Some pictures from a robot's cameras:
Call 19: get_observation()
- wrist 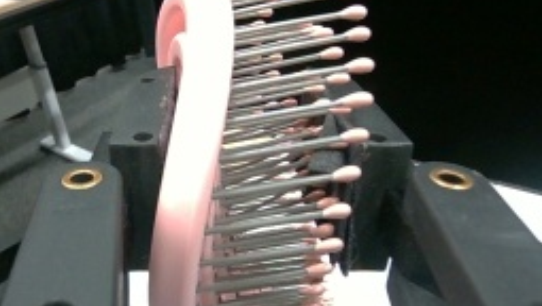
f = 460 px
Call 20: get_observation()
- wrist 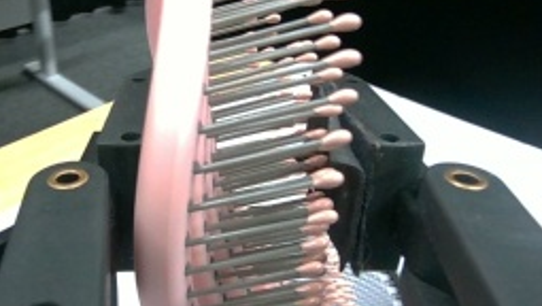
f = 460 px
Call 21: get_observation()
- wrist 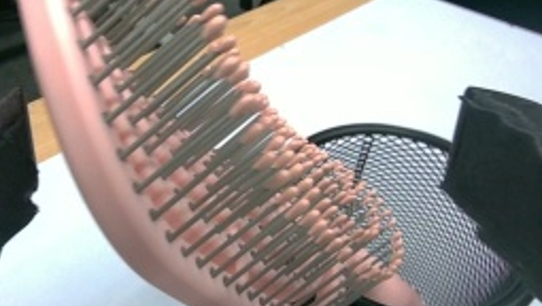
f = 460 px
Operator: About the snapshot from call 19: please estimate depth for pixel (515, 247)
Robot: 6.8 cm
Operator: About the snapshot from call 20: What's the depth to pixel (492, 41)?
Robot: 107.2 cm
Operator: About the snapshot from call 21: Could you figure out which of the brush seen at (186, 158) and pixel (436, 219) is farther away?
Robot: pixel (436, 219)
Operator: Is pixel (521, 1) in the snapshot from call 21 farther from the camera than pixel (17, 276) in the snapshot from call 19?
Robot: yes
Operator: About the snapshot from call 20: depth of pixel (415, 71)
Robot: 118.5 cm
